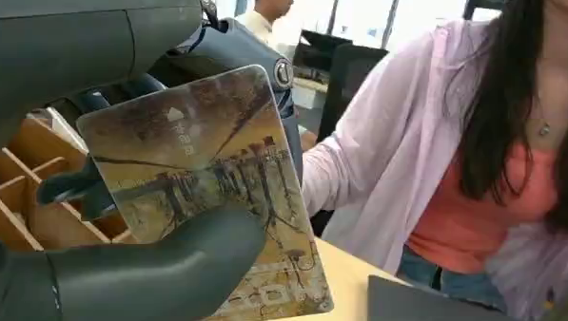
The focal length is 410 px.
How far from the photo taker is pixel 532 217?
62.4 centimetres

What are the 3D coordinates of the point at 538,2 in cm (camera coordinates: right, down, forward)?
(33.3, -20.9, 56.2)

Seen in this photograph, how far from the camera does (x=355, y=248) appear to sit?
0.709 meters

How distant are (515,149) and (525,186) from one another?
0.055 m

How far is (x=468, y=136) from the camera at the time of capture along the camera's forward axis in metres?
0.616

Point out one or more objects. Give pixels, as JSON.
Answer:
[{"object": "card", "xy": [206, 188]}]

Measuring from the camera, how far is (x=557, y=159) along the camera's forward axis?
590 mm

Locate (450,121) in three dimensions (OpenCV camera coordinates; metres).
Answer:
(0.244, -0.059, 0.626)

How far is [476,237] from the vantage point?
0.676 meters

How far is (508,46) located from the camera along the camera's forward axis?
581 mm

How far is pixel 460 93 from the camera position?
24.40 inches

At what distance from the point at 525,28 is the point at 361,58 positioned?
44.0 centimetres

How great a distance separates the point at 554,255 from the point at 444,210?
0.158 meters

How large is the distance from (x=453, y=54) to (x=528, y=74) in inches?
3.98

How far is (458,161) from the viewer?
63.6 centimetres
